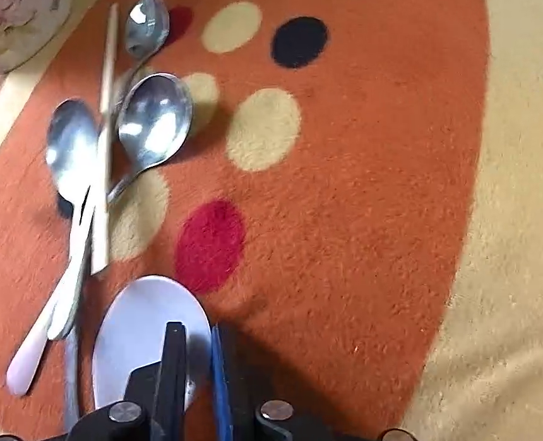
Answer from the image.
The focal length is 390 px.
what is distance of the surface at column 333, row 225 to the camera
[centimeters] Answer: 13.7
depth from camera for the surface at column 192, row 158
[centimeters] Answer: 16.0
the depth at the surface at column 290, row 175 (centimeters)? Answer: 14.8
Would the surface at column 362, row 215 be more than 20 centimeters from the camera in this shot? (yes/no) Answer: no
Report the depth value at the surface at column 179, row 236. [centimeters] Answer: 14.8
